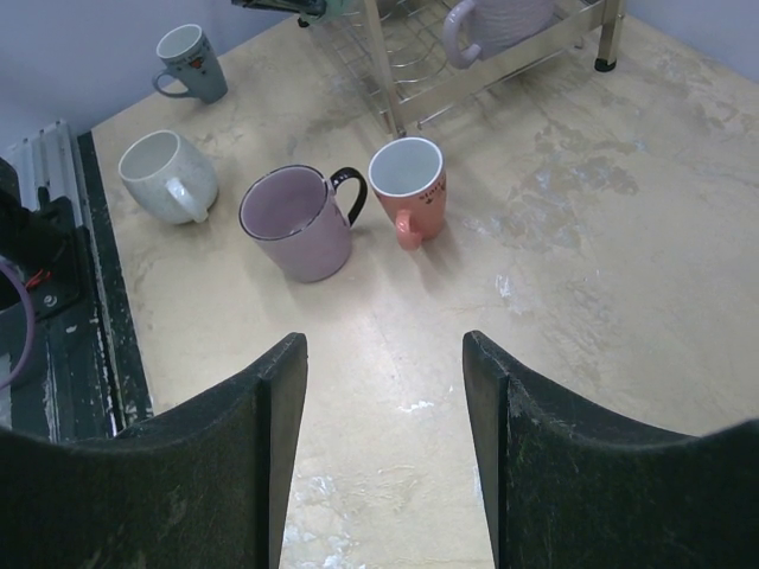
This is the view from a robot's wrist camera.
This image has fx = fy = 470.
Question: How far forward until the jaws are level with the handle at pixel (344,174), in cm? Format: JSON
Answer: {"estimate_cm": 28.5}

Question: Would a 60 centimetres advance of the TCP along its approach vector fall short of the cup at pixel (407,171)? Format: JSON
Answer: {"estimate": false}

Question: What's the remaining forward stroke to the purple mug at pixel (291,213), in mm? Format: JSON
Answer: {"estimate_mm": 288}

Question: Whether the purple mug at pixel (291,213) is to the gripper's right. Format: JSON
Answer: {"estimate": false}

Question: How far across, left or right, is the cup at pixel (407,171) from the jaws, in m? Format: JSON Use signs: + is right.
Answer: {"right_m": 0.020}

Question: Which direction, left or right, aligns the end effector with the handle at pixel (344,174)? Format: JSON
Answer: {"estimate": "left"}

